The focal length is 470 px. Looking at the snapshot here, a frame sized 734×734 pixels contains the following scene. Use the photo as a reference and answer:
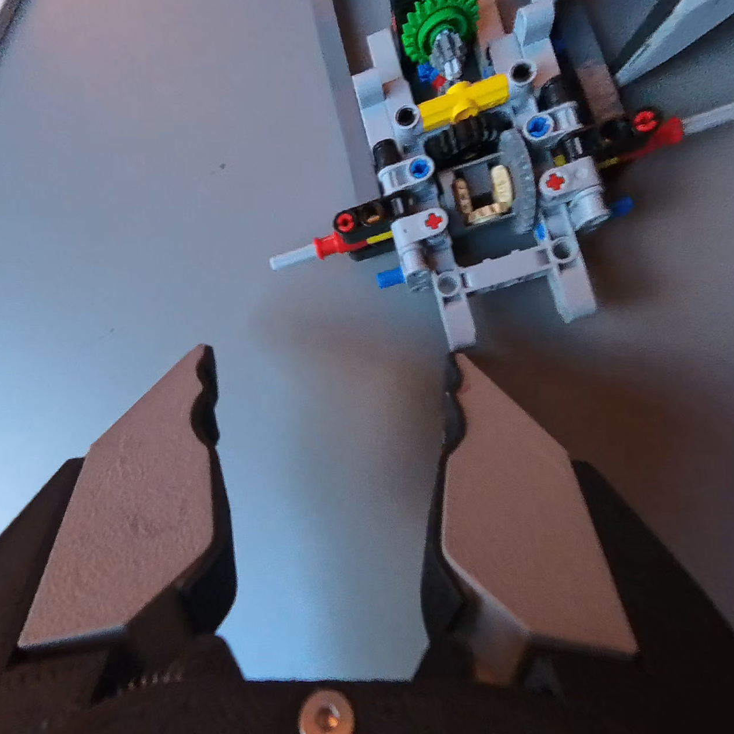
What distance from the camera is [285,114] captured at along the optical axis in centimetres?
17.6

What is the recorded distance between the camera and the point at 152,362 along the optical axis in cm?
17.4

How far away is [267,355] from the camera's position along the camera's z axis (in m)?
0.168

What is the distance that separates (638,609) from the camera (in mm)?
66

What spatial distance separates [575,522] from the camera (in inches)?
3.11

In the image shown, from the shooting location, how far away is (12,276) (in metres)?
0.187

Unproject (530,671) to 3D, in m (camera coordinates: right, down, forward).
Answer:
(0.021, 0.041, 0.062)

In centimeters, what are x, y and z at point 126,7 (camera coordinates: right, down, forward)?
(-9.8, -14.3, 19.0)

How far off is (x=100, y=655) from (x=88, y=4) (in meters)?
0.245

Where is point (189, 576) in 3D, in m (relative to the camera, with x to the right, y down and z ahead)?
(-0.026, 0.031, 0.065)

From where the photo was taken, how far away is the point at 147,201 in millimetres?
181

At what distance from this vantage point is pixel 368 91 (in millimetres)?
147

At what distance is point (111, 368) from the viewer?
0.579ft

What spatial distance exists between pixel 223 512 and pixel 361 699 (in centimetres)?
3.7
